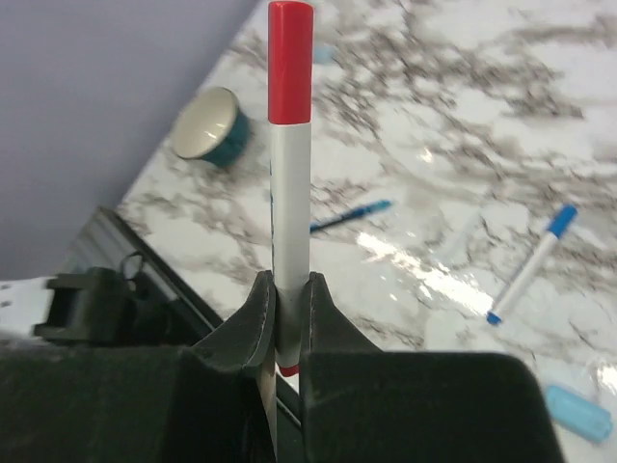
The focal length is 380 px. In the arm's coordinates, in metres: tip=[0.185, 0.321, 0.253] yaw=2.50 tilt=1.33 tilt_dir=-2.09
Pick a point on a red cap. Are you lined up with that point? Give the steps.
Red cap: pixel (290, 18)
Spot straight below the gripper: (425, 352)
Gap right in the image ≈ 0.036 m (measured in the arm's xy plane; from this camera angle, the point appears left of the landing spot)
Gap up in the image ≈ 0.047 m
Image right, in the arm's axes = (cos(yaw), sin(yaw)) = (cos(2.50), sin(2.50)) = (-0.801, 0.598)
Image up, in the arm's axes = (-sin(yaw), cos(yaw)) = (-0.598, -0.801)
Move = gap right × image right + gap up × image up = 0.036 × (-0.801, 0.598) + 0.047 × (-0.598, -0.801) = (-0.057, -0.016) m
New position = tip + move = (0.185, 0.321) + (-0.057, -0.016) = (0.128, 0.305) m
Distance to move = √((-0.057)² + (-0.016)²) = 0.059 m
Lined up (within 0.02 m)? 0.059 ≥ 0.02, so no
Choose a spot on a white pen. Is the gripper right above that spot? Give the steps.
White pen: pixel (515, 288)
Spot straight below the gripper: (425, 352)
Gap right in the image ≈ 0.084 m
Gap up in the image ≈ 0.045 m
Image right, in the arm's axes = (cos(yaw), sin(yaw)) = (cos(2.50), sin(2.50)) = (-0.801, 0.598)
Image up, in the arm's axes = (-sin(yaw), cos(yaw)) = (-0.598, -0.801)
Move = gap right × image right + gap up × image up = 0.084 × (-0.801, 0.598) + 0.045 × (-0.598, -0.801) = (-0.094, 0.014) m
New position = tip + move = (0.185, 0.321) + (-0.094, 0.014) = (0.091, 0.335) m
Distance to move = √((-0.094)² + 0.014²) = 0.095 m
Lined up (within 0.02 m)? 0.095 ≥ 0.02, so no
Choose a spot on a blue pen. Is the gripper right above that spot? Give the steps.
Blue pen: pixel (357, 212)
Spot straight below the gripper: (425, 352)
Gap right in the image ≈ -0.056 m
Gap up in the image ≈ 0.155 m
Image right, in the arm's axes = (cos(yaw), sin(yaw)) = (cos(2.50), sin(2.50)) = (-0.801, 0.598)
Image up, in the arm's axes = (-sin(yaw), cos(yaw)) = (-0.598, -0.801)
Move = gap right × image right + gap up × image up = -0.056 × (-0.801, 0.598) + 0.155 × (-0.598, -0.801) = (-0.048, -0.158) m
New position = tip + move = (0.185, 0.321) + (-0.048, -0.158) = (0.137, 0.163) m
Distance to move = √((-0.048)² + (-0.158)²) = 0.165 m
Lined up (within 0.02 m)? 0.165 ≥ 0.02, so no
